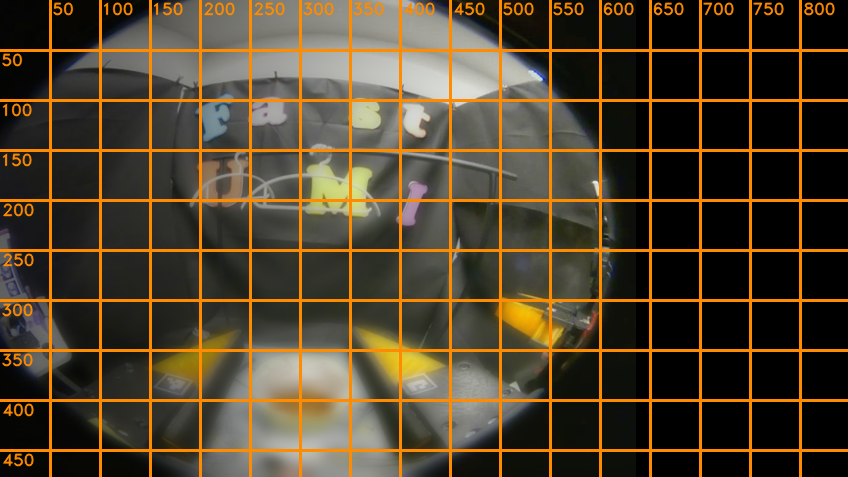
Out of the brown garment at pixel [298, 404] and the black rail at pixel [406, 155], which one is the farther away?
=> The brown garment
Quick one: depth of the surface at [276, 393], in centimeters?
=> 71.9 centimetres
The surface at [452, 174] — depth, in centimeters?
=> 95.1 centimetres
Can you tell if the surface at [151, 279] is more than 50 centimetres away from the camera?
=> Yes
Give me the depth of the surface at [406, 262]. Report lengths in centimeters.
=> 113.3 centimetres
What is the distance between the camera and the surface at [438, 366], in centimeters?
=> 7.8 centimetres
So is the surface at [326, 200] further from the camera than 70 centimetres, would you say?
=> Yes
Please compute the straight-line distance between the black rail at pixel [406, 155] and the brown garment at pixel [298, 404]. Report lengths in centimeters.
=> 109.2 centimetres
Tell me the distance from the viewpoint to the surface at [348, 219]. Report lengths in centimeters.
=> 106.1 centimetres
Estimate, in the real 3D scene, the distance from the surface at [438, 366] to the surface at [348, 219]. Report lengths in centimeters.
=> 100.4 centimetres
